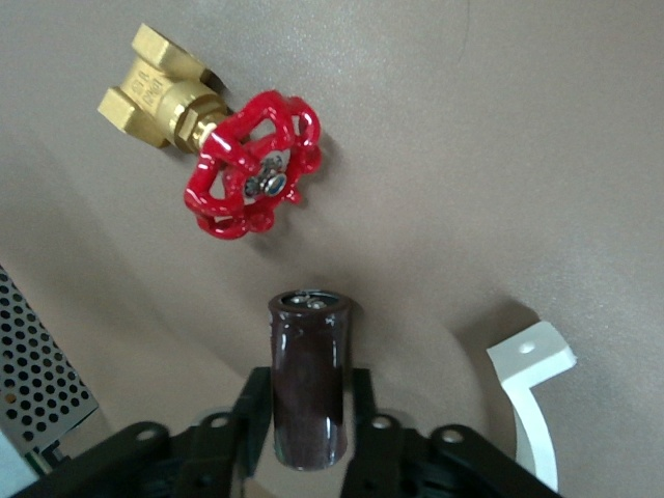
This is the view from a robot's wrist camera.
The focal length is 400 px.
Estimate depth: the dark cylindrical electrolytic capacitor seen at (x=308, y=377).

I'd say 13.9 cm.

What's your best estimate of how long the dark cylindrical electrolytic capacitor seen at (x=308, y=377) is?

Estimated 6.5 cm.

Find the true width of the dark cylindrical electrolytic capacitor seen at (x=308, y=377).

I'd estimate 2.8 cm.

